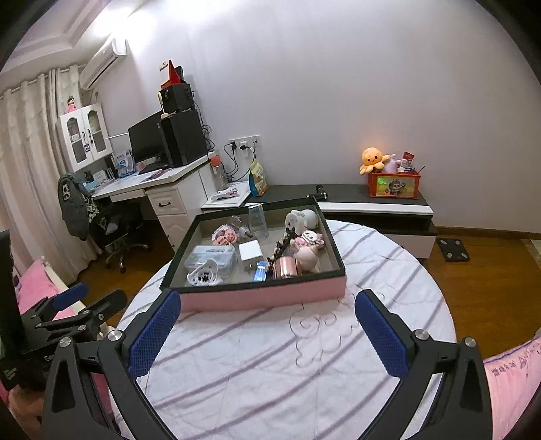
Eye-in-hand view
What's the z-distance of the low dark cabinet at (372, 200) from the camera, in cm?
111 cm.
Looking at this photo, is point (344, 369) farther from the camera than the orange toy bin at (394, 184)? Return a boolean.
False
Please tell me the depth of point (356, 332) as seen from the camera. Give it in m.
0.23 m.
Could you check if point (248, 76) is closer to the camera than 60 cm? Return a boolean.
False
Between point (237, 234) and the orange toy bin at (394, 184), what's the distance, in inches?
42 in.
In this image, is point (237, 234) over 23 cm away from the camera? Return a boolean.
True
